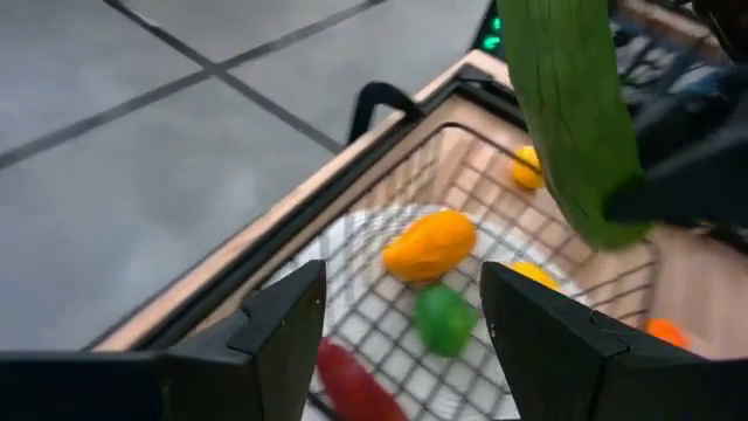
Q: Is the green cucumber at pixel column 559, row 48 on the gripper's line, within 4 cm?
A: no
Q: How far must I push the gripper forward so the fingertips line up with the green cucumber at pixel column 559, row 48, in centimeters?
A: I'd say 7.6 cm.
